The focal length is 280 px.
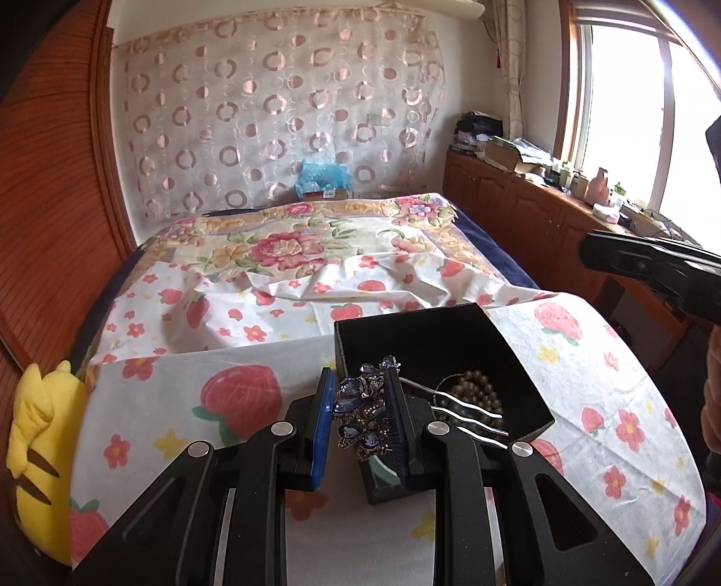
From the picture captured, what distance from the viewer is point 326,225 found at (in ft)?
3.652

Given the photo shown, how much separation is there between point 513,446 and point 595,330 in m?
0.366

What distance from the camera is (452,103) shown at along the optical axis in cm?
160.6

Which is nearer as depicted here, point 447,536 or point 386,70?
point 447,536

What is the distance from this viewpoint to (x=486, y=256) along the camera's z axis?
978 millimetres

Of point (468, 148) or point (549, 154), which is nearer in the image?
point (549, 154)

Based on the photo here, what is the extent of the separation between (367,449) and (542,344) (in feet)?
0.863

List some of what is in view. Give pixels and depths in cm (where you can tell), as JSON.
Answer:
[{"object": "yellow plush toy", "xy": [36, 433]}, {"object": "purple jewelled hairpin", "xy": [361, 417], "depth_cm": 11.7}, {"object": "black open box", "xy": [433, 334], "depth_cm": 23.2}, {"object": "beige bead necklace", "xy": [478, 392]}, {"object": "strawberry-print cloth", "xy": [225, 406], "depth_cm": 20.7}, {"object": "flowered bed", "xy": [293, 244], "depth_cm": 99.3}]

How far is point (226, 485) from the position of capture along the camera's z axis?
0.060 metres

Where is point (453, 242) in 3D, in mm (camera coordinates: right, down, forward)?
(372, -257, 1046)

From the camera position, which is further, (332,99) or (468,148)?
(468,148)

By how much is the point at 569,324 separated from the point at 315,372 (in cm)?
32.8

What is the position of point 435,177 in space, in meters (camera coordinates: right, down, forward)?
(0.604, -1.030, 1.996)

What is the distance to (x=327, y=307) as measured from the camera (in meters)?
0.700

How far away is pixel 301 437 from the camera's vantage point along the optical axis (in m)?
0.076

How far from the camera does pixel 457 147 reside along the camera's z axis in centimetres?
180.9

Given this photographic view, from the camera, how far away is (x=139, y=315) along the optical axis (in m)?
0.571

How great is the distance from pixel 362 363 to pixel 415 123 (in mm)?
2012
